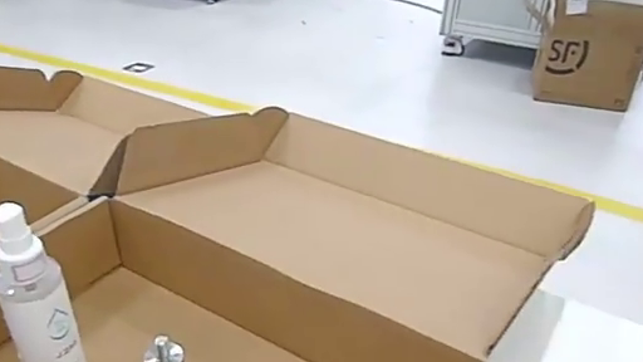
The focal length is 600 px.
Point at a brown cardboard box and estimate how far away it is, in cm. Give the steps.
Position in the image: (593, 54)
Opposite edges: (583, 106), (597, 1)
Span in pixels = √((597 − 583)² + (106 − 1)²) = 106 px
Real span ≈ 39.7 cm
Distance = focal length × real span / span in pixels = 600 × 39.7 / 106 = 224.7 cm
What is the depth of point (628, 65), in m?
2.241
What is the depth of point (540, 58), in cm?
236.4
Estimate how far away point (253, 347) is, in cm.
44.7
